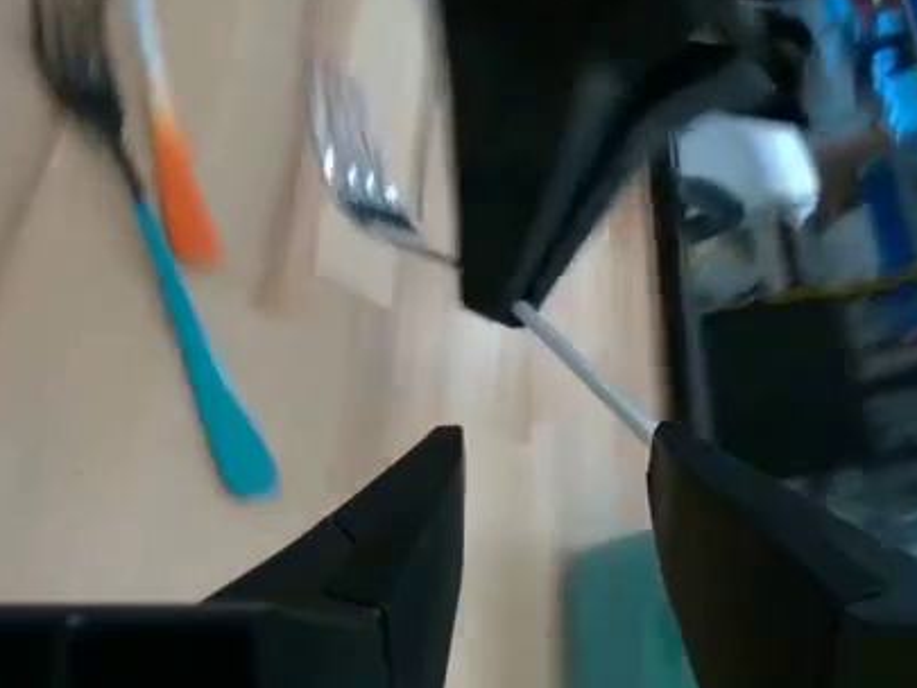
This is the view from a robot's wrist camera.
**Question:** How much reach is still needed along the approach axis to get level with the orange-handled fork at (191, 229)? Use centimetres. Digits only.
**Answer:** 13.7

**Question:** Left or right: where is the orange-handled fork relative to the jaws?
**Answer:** left

